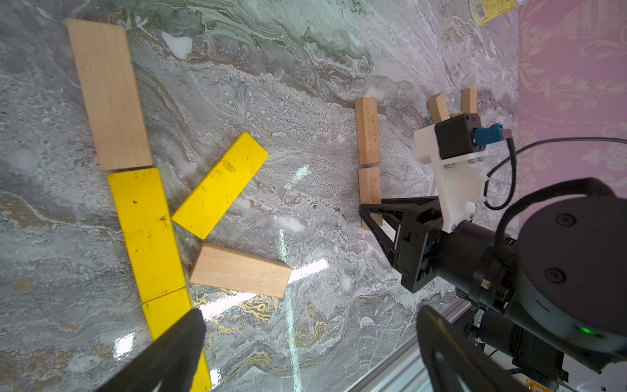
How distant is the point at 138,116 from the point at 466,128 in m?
0.247

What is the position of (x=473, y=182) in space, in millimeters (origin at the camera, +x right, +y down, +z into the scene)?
(142, -8, 191)

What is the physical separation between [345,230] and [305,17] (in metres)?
0.230

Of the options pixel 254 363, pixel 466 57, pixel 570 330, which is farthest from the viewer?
pixel 466 57

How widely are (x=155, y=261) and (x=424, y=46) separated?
0.431m

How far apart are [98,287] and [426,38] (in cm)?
48.2

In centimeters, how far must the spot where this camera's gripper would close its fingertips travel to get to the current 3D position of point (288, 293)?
15.6

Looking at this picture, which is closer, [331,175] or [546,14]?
[331,175]

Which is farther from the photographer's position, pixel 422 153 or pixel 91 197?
pixel 422 153

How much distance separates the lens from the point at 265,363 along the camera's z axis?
231 millimetres

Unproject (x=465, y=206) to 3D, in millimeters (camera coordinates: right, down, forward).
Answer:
(139, 12, 197)

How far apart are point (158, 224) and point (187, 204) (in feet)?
0.077

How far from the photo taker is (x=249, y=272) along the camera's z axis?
20.2 cm

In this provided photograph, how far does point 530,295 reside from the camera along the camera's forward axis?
4.42 inches

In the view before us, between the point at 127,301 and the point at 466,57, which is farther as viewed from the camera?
the point at 466,57

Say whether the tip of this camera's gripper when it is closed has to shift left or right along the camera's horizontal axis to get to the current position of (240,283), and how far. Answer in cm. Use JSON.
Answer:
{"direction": "left", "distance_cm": 6.4}

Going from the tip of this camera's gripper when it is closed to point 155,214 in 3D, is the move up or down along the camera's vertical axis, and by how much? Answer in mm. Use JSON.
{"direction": "up", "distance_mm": 36}

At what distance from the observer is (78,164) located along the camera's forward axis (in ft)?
0.496

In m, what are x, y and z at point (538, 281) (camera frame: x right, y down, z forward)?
(0.110, 0.040, 0.106)

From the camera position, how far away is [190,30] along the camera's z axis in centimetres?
18.2

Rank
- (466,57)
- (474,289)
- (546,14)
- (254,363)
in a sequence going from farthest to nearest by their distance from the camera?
(546,14), (466,57), (254,363), (474,289)

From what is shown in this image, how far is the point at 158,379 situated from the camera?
68 mm

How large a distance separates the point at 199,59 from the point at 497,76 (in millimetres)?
594

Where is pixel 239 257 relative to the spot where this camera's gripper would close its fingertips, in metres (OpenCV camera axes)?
(-0.064, 0.004, 0.101)

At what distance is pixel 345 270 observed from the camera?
28.1cm

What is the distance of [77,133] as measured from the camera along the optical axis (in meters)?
0.150

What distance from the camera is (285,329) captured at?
0.241m
